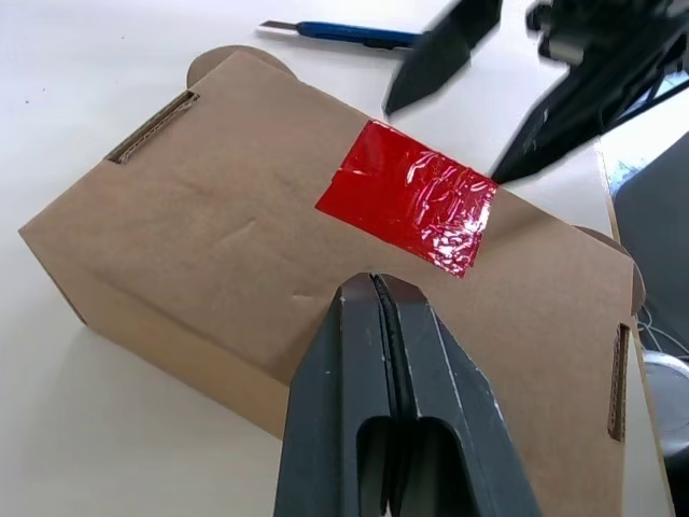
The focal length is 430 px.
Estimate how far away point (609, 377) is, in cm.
11.1
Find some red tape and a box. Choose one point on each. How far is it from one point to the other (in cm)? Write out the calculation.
Red tape: pixel (395, 189), depth ~ 12.4 cm
Box: pixel (192, 250), depth ~ 9.9 cm
Offset across the image ~ 5.4 cm
Depth offset = 12.4 - 9.9 = 2.5 cm
Distance = sqrt(offset across the image**2 + depth offset**2) = sqrt(5.4**2 + 2.5**2) = 6.0 cm
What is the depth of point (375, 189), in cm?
12.3
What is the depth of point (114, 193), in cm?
10.2
